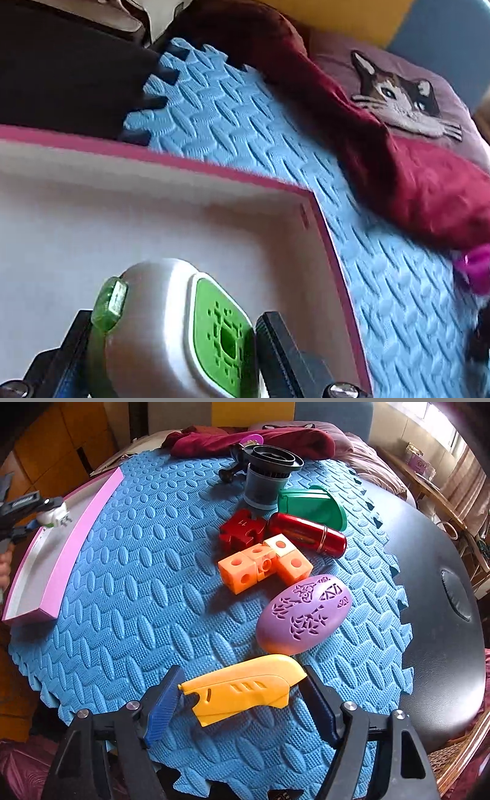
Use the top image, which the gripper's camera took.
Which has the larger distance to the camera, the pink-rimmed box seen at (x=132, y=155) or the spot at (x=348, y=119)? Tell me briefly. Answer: The spot at (x=348, y=119) is deeper.
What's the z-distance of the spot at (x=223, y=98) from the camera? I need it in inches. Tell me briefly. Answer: 12.1 inches from the camera.
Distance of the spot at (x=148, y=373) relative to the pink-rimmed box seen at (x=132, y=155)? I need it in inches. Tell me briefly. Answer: My estimate is 4.8 inches.
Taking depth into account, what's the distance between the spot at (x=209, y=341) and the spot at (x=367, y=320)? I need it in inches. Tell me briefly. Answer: The distance is about 6.8 inches.
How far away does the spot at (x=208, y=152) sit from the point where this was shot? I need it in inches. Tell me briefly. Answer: Roughly 10.0 inches.
